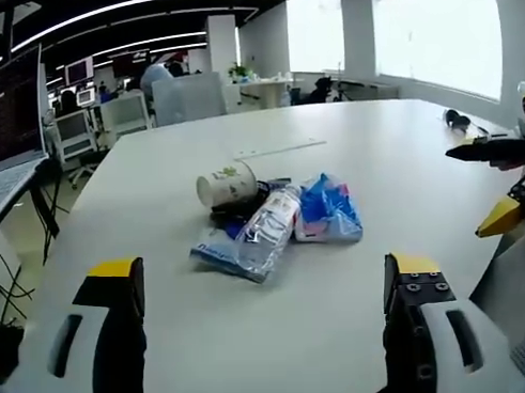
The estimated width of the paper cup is 0.2 feet.
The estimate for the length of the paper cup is 0.3 feet.
